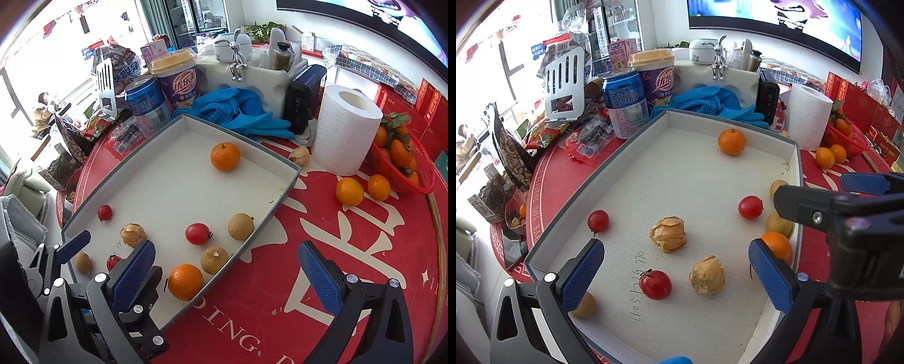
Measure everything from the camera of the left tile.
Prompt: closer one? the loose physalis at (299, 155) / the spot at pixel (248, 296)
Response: the spot at pixel (248, 296)

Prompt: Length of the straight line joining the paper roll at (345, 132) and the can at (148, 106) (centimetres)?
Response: about 27.1 centimetres

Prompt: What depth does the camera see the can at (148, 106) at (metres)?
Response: about 0.229 metres

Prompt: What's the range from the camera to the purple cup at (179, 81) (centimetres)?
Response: about 22.7 centimetres

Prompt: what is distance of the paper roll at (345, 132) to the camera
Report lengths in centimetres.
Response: about 14.7 centimetres

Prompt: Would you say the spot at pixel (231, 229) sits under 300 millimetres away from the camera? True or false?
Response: true

